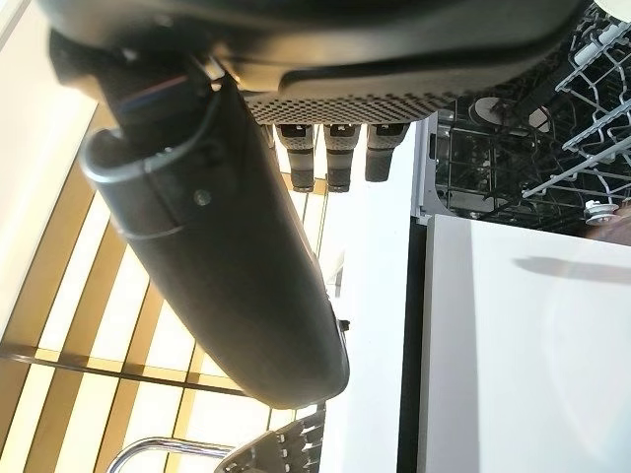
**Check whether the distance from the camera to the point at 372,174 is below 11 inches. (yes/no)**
yes

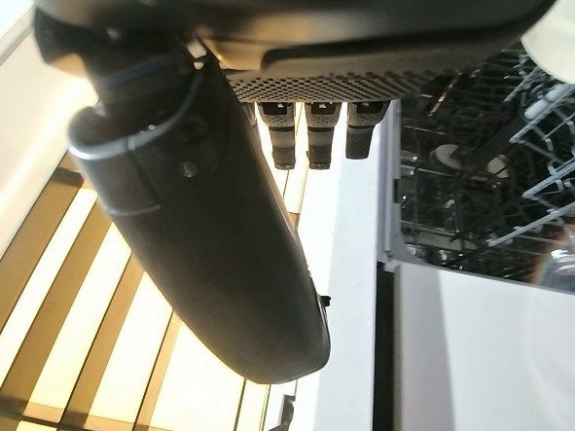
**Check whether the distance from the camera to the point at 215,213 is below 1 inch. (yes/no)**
no

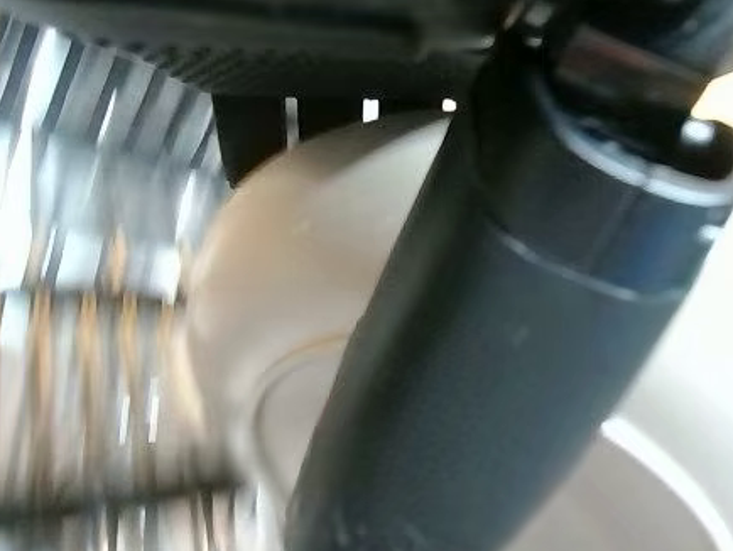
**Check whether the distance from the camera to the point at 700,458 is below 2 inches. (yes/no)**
no

